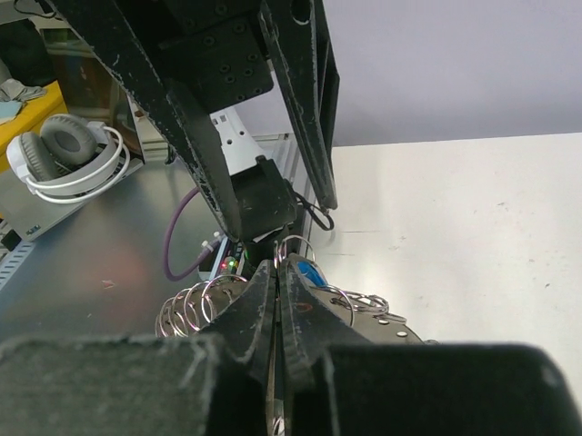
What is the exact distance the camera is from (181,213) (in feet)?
2.09

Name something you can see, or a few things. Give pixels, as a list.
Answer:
- ring (192, 307)
- blue tag (311, 272)

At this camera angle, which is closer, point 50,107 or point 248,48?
point 248,48

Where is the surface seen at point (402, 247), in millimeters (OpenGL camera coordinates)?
(142, -38, -504)

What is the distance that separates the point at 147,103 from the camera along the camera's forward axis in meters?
0.16

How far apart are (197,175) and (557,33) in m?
0.64

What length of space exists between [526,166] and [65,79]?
2.951 feet

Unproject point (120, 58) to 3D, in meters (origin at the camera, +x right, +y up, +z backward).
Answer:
(-0.063, 0.059, -0.144)

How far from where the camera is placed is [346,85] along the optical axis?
68.4 centimetres

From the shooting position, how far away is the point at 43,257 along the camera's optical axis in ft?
2.02

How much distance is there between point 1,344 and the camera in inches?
19.78

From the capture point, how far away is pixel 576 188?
52.5 centimetres

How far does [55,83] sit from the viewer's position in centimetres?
247.5

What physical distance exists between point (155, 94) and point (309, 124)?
2.47 inches

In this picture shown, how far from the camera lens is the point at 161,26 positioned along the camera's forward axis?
0.538 feet

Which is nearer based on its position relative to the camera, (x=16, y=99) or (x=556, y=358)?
(x=556, y=358)

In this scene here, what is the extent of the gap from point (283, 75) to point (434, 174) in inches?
19.32
